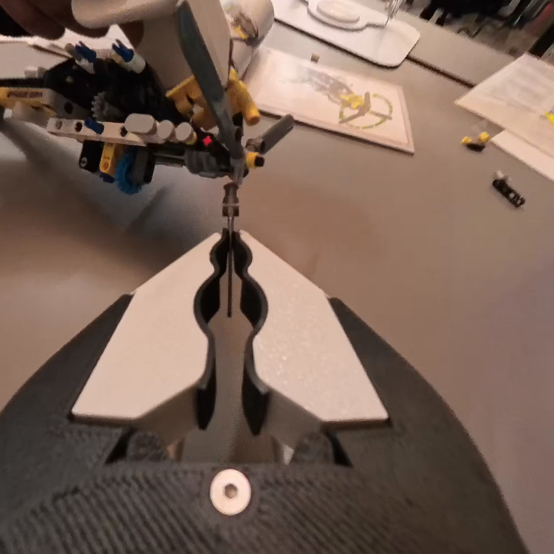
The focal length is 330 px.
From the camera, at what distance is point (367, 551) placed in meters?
0.048

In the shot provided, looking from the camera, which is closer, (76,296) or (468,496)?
(468,496)

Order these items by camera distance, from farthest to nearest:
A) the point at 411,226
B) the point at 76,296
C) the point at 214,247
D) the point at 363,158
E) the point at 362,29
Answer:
the point at 362,29, the point at 363,158, the point at 411,226, the point at 76,296, the point at 214,247

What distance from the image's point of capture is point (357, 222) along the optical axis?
261mm

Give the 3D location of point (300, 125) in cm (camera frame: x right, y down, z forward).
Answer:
(2.0, -14.2, 31.0)

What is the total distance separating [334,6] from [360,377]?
563 mm

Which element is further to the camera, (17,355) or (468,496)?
(17,355)

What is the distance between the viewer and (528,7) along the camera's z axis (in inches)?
101.38

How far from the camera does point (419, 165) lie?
32.3 centimetres

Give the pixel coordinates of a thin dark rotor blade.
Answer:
[229,277]

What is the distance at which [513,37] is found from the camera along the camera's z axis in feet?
9.623

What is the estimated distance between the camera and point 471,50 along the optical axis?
0.522 m

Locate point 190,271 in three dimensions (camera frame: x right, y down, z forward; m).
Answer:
(-0.028, -0.002, 0.102)

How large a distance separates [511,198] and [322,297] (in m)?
0.305

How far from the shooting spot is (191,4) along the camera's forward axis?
0.122 meters

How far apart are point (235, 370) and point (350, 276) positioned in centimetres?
10.2

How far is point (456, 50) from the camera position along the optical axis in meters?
0.509

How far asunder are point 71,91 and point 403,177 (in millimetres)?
262
